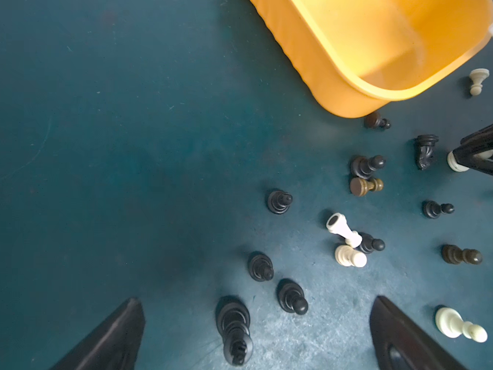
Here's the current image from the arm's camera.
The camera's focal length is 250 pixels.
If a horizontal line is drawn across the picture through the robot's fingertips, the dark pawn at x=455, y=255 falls above it.
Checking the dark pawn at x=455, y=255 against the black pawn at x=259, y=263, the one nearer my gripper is the black pawn.
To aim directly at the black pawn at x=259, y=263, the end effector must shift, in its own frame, down.
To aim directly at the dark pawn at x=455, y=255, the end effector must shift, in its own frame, down.
